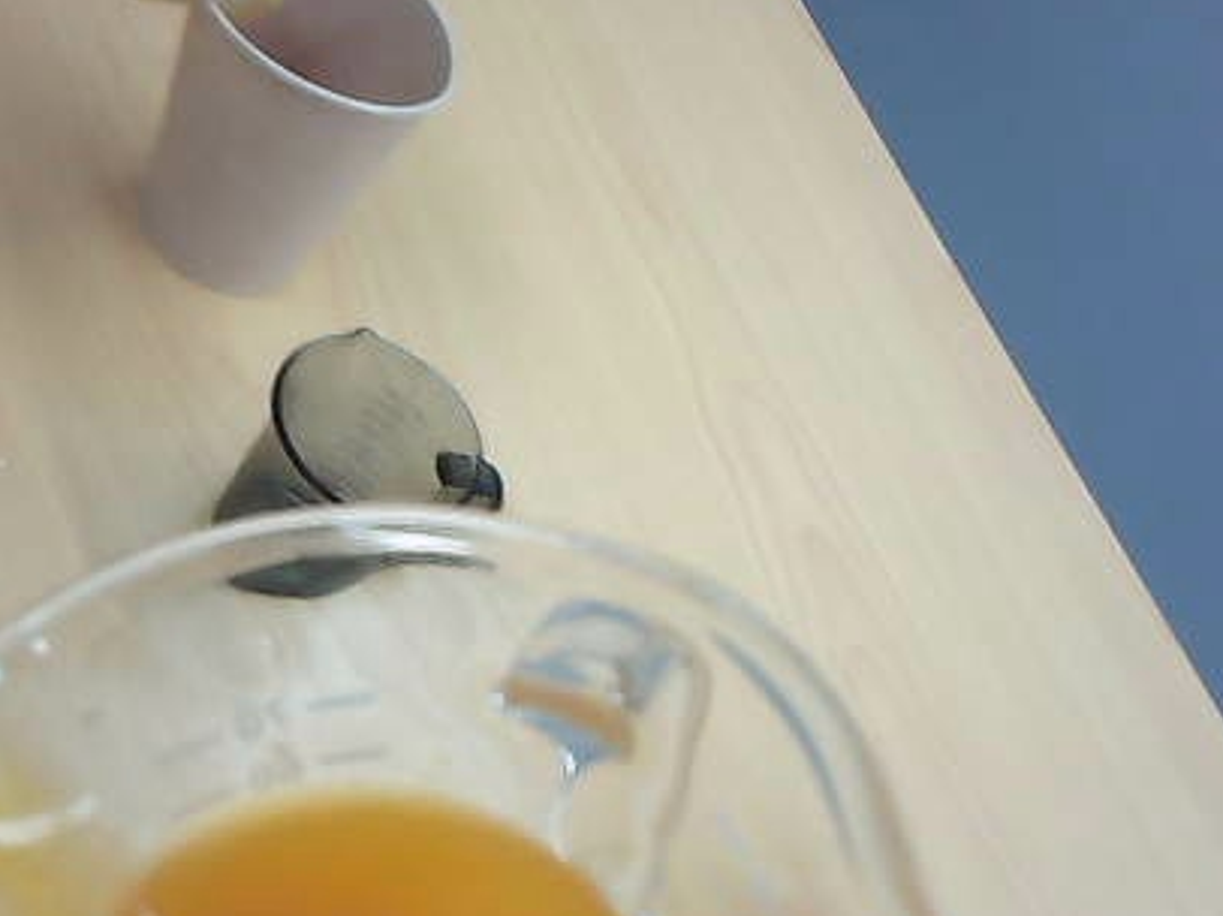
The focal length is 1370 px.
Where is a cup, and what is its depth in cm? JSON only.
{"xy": [293, 100], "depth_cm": 35.8}
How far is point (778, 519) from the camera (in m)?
0.51
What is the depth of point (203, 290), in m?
0.43
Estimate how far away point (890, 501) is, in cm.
55.3
